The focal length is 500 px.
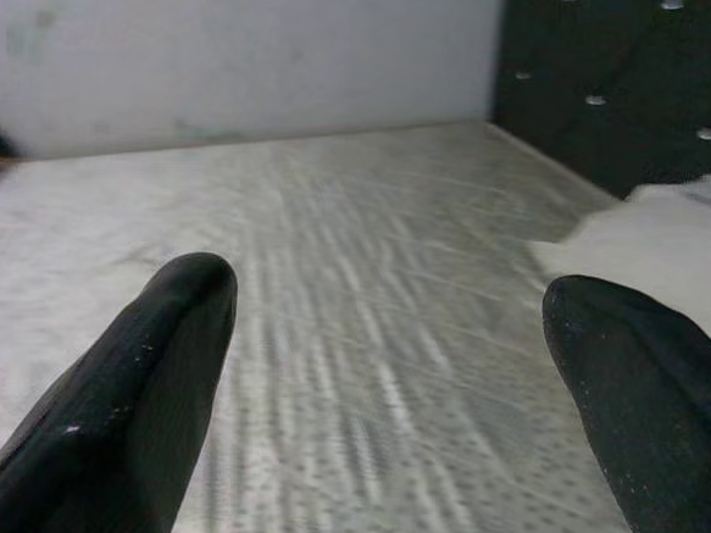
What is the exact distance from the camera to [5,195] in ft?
3.402

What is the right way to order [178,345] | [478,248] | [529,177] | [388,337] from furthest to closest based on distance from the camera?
[529,177], [478,248], [388,337], [178,345]

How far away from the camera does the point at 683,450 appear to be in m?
0.064

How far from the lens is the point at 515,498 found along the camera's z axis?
1.506ft

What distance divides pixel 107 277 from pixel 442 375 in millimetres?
535

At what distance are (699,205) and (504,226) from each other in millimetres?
328

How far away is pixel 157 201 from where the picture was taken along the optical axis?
0.998 meters

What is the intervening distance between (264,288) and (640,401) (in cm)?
69.7

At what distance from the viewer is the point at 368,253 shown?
0.830 metres

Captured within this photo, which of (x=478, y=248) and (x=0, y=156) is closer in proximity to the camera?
(x=478, y=248)

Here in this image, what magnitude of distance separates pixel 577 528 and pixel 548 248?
16.26 inches

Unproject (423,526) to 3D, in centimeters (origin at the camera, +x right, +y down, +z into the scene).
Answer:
(6.0, 22.8, 43.7)

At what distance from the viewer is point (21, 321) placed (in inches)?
27.24

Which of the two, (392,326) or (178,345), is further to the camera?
(392,326)

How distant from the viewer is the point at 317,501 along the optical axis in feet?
1.502

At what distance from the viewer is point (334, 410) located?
0.548 metres

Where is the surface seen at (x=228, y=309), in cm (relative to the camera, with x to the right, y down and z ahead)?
(-2.6, 0.9, 10.1)

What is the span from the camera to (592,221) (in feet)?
2.374

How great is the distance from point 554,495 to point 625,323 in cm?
45.9

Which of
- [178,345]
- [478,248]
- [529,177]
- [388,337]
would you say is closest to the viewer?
[178,345]

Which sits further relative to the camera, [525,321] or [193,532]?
[525,321]

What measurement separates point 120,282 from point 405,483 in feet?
1.751

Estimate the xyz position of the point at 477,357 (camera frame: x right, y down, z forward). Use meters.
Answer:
(0.152, 0.114, 0.619)
